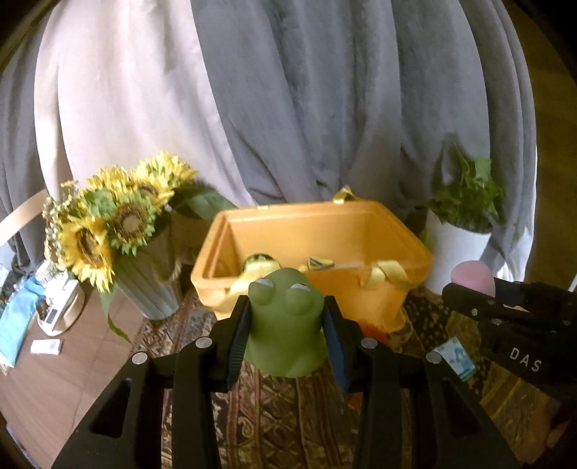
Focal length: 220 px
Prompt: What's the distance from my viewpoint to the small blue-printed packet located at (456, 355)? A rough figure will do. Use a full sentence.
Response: Measured from the camera, the small blue-printed packet located at (456, 355) is 0.22 meters away.

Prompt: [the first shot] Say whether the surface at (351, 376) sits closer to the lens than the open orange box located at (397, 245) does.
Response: Yes

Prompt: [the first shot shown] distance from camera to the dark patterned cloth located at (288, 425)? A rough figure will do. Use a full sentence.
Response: The picture puts the dark patterned cloth located at (288, 425) at a depth of 0.20 meters.

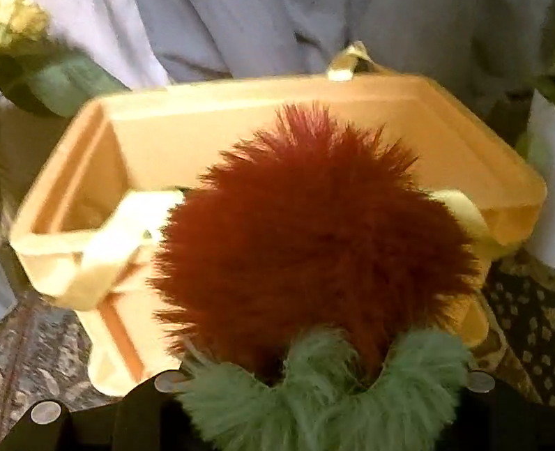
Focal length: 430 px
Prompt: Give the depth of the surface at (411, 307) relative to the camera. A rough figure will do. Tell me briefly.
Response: The surface at (411, 307) sits 0.09 meters from the camera.

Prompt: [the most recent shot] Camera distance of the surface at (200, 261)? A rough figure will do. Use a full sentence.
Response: The distance between the lens and the surface at (200, 261) is 0.09 meters.

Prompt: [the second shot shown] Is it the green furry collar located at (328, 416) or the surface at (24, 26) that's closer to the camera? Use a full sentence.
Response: Of the surface at (24, 26) and the green furry collar located at (328, 416), the one nearer the lens is the green furry collar located at (328, 416).

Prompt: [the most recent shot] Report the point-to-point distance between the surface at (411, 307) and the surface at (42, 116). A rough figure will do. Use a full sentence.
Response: Measured in 3D, the distance from the surface at (411, 307) to the surface at (42, 116) is 0.39 meters.

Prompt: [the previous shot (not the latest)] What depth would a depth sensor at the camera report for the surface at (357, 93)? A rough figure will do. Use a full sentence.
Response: From where the picture was taken, the surface at (357, 93) is about 0.30 meters away.

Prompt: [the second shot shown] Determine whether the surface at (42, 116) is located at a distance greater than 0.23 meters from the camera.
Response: Yes

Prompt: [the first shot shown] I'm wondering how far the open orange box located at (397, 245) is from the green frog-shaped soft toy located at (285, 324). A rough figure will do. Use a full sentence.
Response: The distance from the green frog-shaped soft toy located at (285, 324) to the open orange box located at (397, 245) is 0.26 meters.

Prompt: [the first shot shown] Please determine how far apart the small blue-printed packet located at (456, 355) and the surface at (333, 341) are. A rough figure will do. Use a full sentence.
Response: From the small blue-printed packet located at (456, 355) to the surface at (333, 341) it is 0.29 meters.

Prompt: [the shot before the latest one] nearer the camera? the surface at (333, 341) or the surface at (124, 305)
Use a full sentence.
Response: Of the surface at (333, 341) and the surface at (124, 305), the one in front from the camera's view is the surface at (333, 341).

